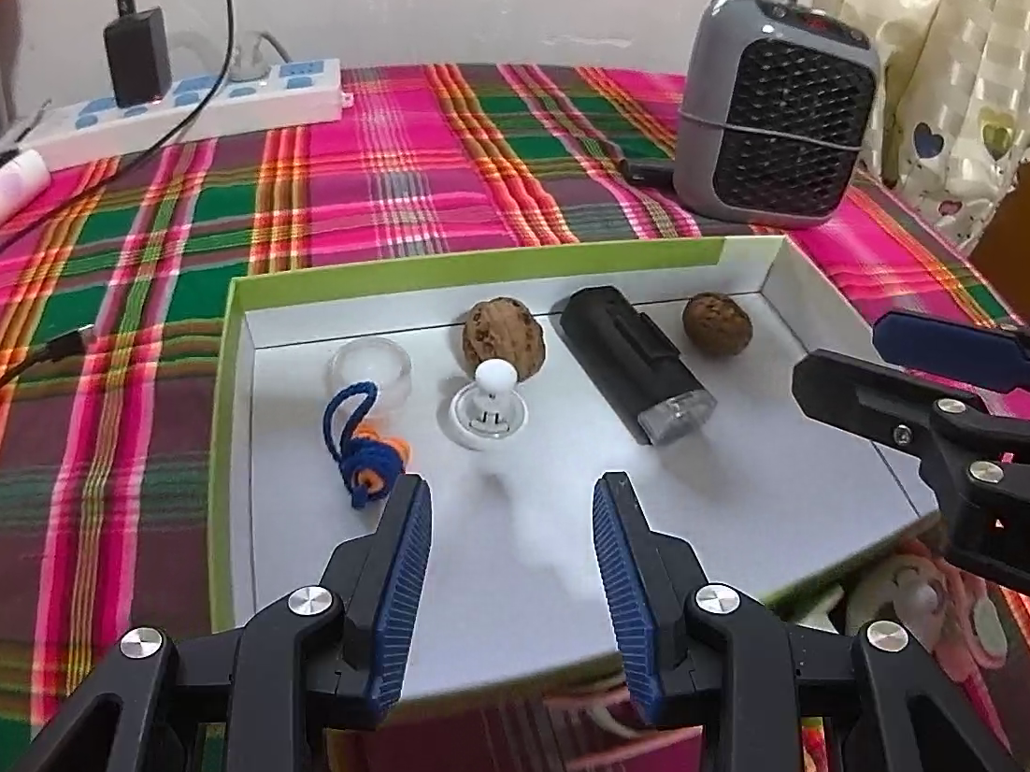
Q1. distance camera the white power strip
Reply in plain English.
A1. That's 34.2 centimetres.

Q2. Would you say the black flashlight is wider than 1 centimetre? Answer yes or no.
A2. Yes.

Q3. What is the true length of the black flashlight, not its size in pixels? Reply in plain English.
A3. I'd say 6.8 centimetres.

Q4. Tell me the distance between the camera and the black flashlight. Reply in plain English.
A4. I'd estimate 19.7 centimetres.

